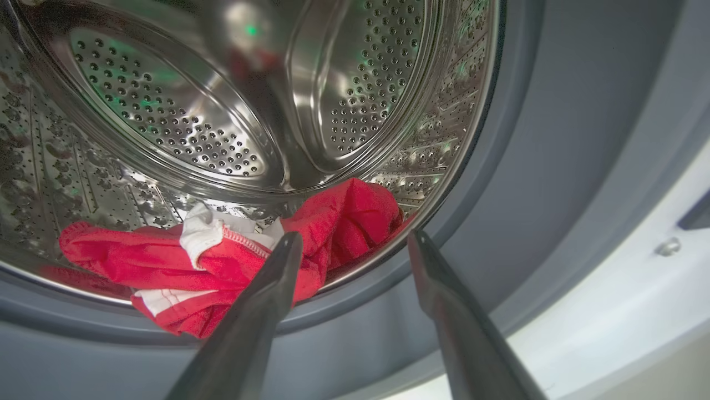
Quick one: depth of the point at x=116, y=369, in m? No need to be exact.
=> 0.16 m.
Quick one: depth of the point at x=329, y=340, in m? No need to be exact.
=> 0.18 m.
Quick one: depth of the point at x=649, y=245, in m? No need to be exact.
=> 0.09 m.
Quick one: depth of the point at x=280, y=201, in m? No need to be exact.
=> 0.44 m.
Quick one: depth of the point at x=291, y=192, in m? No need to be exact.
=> 0.46 m.
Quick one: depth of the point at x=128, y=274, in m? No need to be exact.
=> 0.19 m.
